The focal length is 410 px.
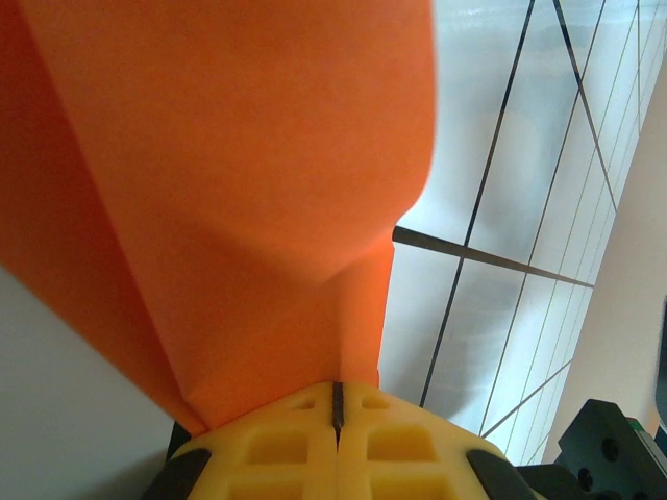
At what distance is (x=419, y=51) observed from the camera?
0.298 feet

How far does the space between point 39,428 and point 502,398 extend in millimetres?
259

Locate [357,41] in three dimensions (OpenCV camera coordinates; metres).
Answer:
(0.005, -0.037, 0.073)

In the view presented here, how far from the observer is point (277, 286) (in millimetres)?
73

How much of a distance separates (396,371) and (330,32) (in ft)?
0.307

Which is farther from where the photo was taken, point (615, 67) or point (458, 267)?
point (615, 67)

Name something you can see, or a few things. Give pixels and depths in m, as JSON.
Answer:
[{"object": "paper", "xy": [229, 188], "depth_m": 0.061}]

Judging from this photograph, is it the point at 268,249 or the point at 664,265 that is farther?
the point at 664,265

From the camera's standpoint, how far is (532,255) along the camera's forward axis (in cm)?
22.2

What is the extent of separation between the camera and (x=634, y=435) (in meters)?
0.120

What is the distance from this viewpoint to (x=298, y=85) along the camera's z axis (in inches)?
2.56

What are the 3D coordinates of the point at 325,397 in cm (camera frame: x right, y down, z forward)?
(-0.1, 2.9, 8.2)

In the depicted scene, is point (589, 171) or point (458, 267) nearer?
point (458, 267)

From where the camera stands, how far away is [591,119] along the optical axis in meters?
0.260

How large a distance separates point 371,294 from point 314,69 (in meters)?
0.051

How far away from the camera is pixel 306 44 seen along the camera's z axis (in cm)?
6.4

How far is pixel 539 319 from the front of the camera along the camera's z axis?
0.932 feet

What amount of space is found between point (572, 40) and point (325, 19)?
6.75 inches
